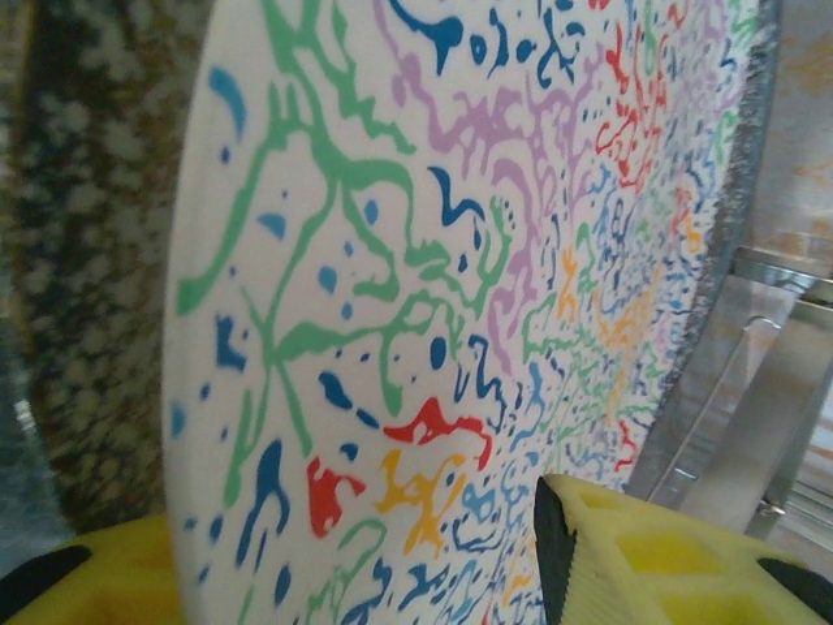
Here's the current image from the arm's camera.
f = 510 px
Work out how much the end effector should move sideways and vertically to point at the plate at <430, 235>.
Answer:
right 0.2 cm and up 4.5 cm
